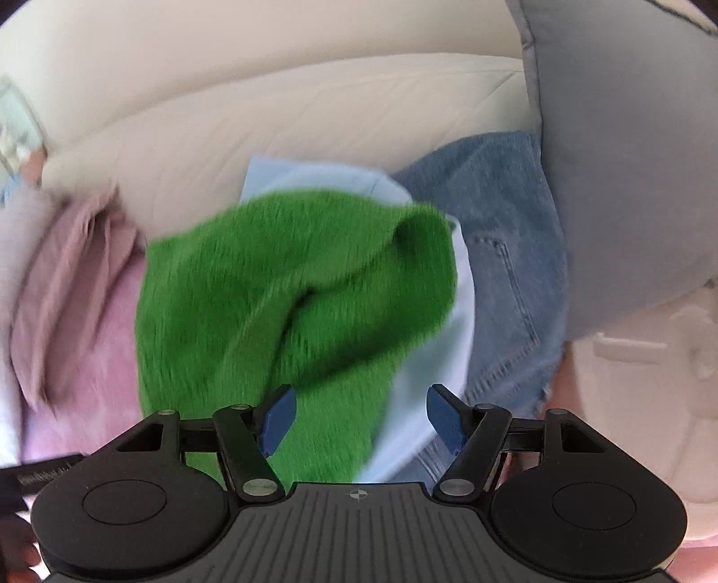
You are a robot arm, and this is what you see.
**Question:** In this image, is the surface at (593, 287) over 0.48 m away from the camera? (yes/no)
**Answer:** no

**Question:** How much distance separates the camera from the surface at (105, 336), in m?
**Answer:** approximately 0.51 m

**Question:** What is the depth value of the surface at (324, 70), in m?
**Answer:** approximately 0.30 m

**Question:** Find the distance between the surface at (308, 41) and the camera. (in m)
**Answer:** approximately 0.36 m

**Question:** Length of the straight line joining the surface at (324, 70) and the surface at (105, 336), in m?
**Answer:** approximately 0.59 m

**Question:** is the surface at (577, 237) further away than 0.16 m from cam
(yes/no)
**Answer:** yes

